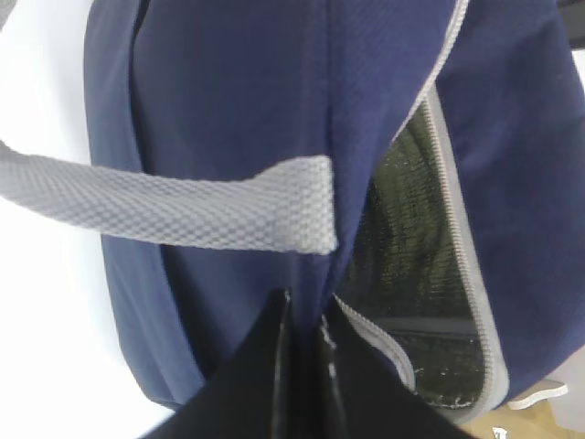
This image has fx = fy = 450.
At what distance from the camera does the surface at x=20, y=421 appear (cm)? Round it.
~24 cm

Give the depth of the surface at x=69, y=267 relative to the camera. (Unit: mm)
~258 mm

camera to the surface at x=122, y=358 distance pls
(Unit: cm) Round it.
~26 cm

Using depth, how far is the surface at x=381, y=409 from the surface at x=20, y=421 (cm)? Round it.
~24 cm

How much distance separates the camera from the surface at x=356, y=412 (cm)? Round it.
~7 cm

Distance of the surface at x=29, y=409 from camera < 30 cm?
yes

